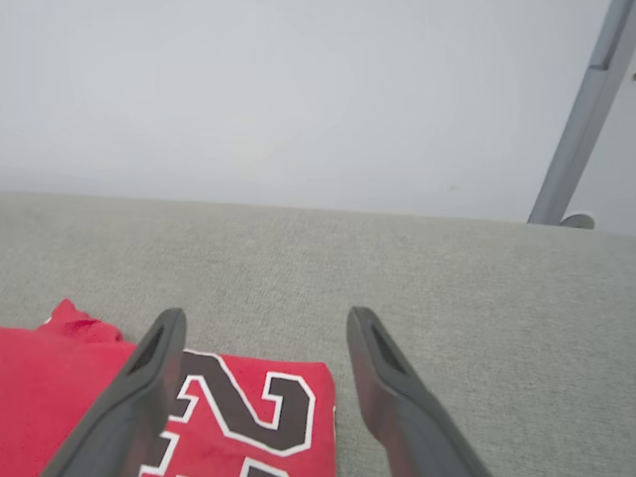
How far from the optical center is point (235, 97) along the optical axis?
0.490m

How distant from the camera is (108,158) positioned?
53.8 centimetres

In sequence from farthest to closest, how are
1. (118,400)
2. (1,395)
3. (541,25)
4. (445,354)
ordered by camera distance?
(541,25) → (445,354) → (1,395) → (118,400)

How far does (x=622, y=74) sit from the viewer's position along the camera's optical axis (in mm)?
473

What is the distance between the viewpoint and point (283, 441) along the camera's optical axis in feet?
0.556

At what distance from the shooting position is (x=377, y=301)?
28.2cm

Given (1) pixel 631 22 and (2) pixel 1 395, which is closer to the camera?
(2) pixel 1 395

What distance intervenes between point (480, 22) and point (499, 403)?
0.377 metres

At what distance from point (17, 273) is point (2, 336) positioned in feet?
0.431

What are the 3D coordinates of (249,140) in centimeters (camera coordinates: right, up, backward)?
(-8.9, 12.9, -52.2)

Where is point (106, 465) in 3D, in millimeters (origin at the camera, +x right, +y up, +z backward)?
(-34, -37, -60)

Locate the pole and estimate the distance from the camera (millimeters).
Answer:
(592,90), 478 millimeters

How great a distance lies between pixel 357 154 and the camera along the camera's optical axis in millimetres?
530

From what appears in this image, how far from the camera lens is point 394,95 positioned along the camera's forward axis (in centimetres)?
48.5

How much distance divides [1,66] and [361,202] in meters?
0.508

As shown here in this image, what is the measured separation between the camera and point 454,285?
0.301 m

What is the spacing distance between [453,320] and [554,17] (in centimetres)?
34.4
